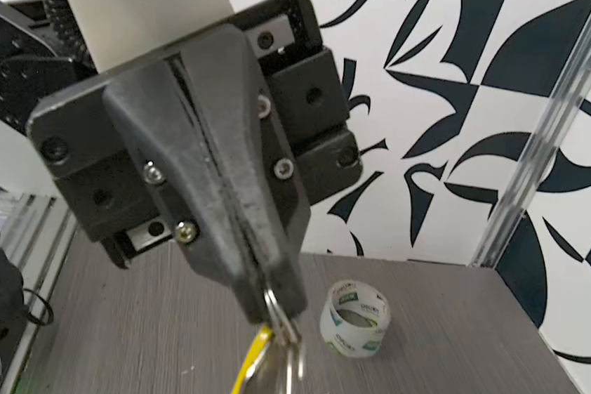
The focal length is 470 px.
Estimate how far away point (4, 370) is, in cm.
48.7
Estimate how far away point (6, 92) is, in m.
0.27
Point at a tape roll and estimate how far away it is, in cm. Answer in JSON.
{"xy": [353, 324], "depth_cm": 65.5}
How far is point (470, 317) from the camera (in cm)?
73.2
